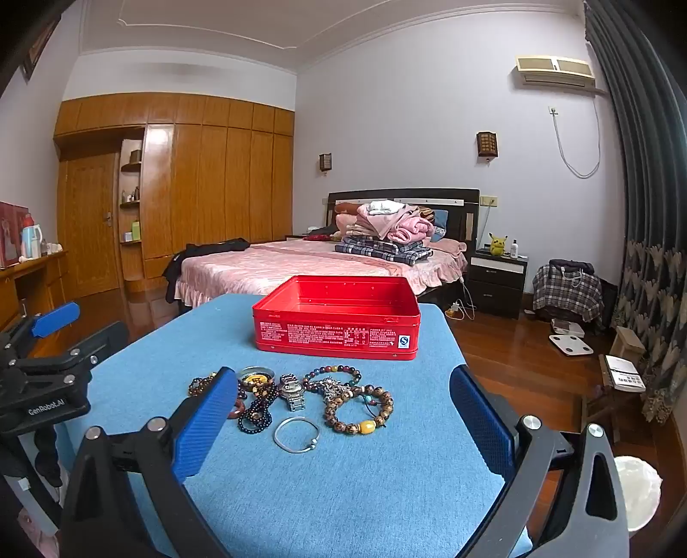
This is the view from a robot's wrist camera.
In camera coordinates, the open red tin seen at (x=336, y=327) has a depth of 0.35 metres.
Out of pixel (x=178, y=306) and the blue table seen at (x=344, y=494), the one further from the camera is pixel (x=178, y=306).
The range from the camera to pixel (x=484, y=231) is 2.15 metres.
